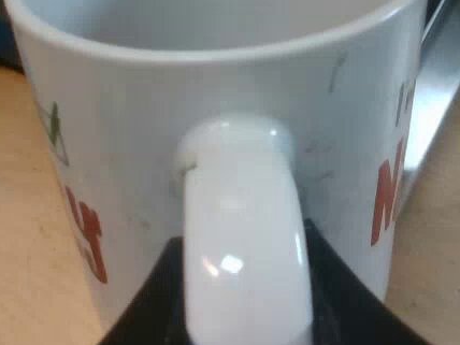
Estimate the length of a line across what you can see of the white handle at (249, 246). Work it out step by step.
True span ≈ 1.6 cm
Opposite edges: (184, 250), (304, 243)
Span in pixels = √((304 - 184)² + (250 - 243)²) = 120 px
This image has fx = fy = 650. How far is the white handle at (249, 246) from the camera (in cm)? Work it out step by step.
Distance from the camera = focal length · true span / span in pixels = 650 · 1.6 / 120 = 8.7 cm
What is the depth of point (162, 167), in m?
0.11
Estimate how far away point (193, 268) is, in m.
0.08
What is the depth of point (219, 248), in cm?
8.5
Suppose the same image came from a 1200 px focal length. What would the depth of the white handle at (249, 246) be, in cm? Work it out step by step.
Distance from the camera = focal length · true span / span in pixels = 1200 · 1.6 / 120 = 16.0 cm
